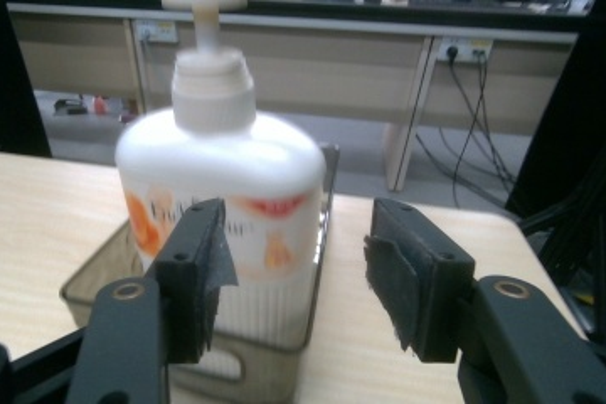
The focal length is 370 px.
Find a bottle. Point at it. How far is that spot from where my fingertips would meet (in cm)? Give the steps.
Where the fingertips would meet: at (294, 223), depth ≈ 11.2 cm
Bottle: at (207, 148), depth ≈ 15.0 cm
Ahead = object depth − fingertip depth = 15.0 − 11.2 = 3.8 cm
Right of the fingertips ≈ -3.2 cm
Down from the fingertips ≈ -2.8 cm
Straight-line distance = √(ahead² + right² + down²) = √(3.8² + (-3.2)² + (-2.8)²) = 5.7 cm
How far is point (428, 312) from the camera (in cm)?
7.4
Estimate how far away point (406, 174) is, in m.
1.775
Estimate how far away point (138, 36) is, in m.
1.490
